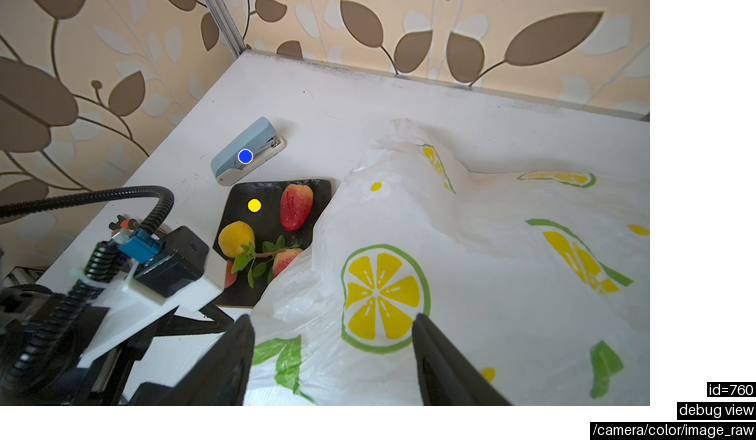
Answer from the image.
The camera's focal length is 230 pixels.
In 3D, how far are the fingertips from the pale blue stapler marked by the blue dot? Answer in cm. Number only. 40.9
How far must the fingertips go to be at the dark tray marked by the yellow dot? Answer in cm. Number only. 35.4
